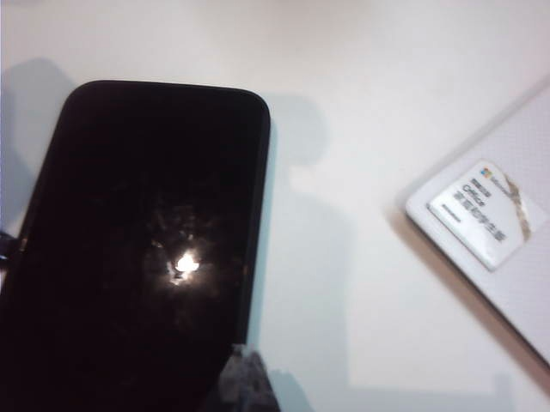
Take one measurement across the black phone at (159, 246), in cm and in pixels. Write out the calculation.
Actual size ≈ 8.4 cm
Edge pixels: (10, 246), (256, 246)
Size in pixels = 256 - 10 = 246 px
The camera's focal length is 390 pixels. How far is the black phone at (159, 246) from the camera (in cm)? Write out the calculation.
Distance from the camera = focal length × actual size / size in pixels = 390 × 8.4 / 246 = 13.3 cm
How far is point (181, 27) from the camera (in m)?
0.172
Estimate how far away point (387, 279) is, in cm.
13.4
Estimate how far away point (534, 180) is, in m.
0.138
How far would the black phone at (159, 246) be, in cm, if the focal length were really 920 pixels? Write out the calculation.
Distance from the camera = focal length × actual size / size in pixels = 920 × 8.4 / 246 = 31.4 cm
